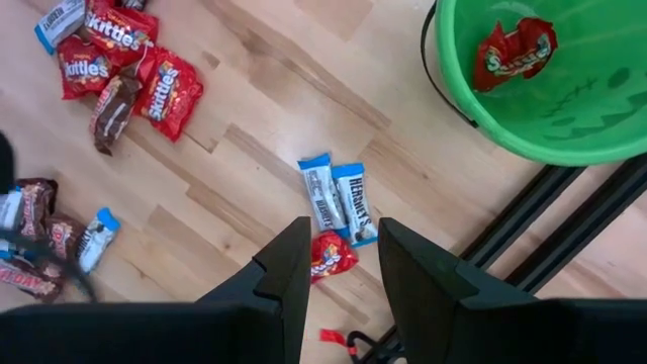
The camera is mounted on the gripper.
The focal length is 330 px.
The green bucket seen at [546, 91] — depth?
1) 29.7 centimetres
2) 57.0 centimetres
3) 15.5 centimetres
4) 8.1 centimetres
1) 29.7 centimetres

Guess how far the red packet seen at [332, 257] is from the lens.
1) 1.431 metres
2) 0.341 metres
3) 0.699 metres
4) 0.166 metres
2) 0.341 metres

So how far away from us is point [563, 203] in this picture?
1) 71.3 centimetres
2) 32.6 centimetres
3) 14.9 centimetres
2) 32.6 centimetres

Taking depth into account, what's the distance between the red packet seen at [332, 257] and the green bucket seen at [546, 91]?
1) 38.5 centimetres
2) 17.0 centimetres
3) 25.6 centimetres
3) 25.6 centimetres

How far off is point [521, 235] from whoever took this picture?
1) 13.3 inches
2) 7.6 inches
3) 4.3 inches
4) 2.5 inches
1) 13.3 inches

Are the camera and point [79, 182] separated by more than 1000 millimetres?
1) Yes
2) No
2) No

